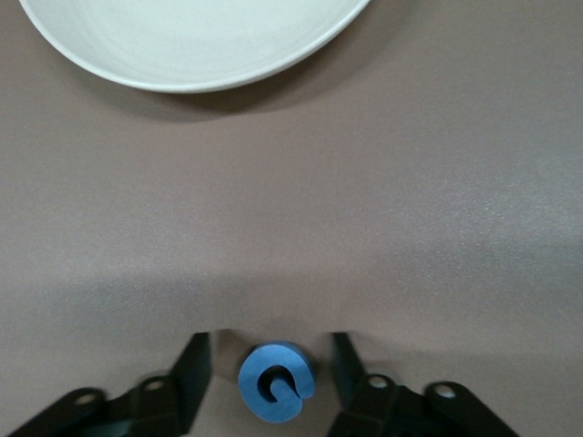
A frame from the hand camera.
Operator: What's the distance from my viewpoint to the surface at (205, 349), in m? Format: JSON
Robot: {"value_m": 0.149}
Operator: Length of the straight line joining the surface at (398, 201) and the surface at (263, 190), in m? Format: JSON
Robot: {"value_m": 0.062}
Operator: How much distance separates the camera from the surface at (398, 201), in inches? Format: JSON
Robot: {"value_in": 6.3}
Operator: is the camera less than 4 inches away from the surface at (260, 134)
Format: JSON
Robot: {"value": false}
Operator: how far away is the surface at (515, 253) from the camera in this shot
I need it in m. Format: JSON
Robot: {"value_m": 0.150}
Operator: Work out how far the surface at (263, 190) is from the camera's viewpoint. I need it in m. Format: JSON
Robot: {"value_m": 0.168}
